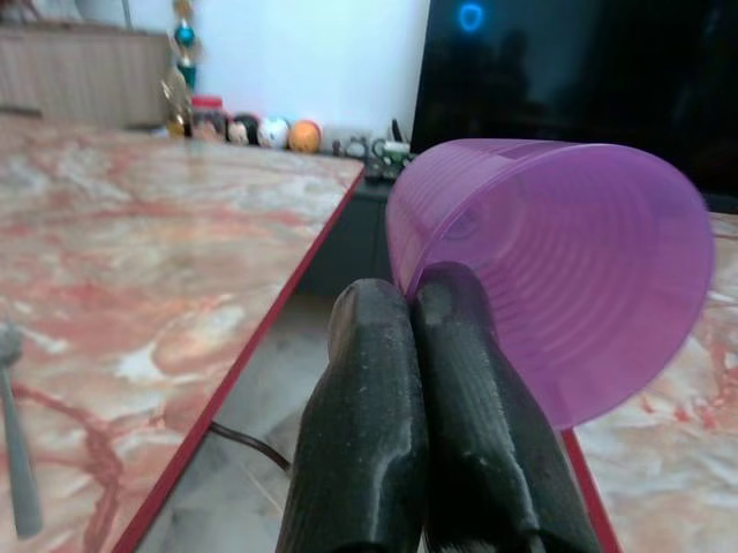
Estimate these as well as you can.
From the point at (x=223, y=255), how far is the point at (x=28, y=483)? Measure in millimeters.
295 millimetres
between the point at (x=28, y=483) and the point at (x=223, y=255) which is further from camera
the point at (x=223, y=255)
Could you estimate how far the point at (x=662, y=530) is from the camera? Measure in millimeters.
253 millimetres
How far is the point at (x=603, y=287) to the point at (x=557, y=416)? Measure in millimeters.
43 millimetres
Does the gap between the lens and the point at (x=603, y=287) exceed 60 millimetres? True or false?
true
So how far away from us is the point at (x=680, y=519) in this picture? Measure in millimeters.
259 millimetres
